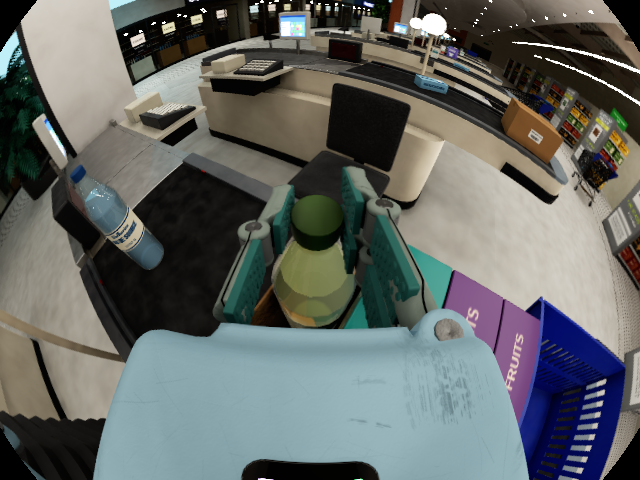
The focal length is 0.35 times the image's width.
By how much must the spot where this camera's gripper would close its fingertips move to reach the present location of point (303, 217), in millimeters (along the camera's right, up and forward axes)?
(-8, -4, -4)

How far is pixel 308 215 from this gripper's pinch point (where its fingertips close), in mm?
6

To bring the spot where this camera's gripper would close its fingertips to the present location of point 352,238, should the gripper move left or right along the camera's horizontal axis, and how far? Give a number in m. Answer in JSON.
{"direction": "right", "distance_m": 0.019}

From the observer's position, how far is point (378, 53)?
2443 millimetres

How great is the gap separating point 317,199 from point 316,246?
1.12 inches

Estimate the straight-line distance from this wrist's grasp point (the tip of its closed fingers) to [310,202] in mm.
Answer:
7

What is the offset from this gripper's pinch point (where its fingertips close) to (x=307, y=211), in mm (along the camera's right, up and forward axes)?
(-5, 0, -1)

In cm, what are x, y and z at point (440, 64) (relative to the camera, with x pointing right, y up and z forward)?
(167.3, 243.7, 210.3)

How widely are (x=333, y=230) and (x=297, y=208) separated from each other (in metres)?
0.03

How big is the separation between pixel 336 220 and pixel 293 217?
0.02 metres

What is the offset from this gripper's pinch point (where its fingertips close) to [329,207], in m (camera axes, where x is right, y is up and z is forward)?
(0.007, 0.002, 0.001)

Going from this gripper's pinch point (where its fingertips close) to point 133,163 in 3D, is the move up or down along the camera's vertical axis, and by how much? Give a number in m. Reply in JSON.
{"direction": "up", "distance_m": 0.304}

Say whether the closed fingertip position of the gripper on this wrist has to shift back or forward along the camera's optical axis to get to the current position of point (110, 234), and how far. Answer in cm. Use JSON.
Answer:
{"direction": "forward", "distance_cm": 16.8}

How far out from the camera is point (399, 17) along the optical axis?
5091mm

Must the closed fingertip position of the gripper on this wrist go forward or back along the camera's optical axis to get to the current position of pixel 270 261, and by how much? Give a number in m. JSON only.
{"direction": "back", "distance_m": 0.026}

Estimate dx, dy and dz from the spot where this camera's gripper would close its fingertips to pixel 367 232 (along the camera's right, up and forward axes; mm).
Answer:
(22, -14, -36)

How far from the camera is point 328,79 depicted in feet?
4.09

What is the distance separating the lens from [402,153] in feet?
4.23

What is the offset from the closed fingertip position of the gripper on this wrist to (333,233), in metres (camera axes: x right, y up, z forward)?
(0.009, -0.013, -0.007)

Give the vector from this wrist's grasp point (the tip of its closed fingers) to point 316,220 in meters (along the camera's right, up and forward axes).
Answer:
(0.000, -0.006, -0.005)
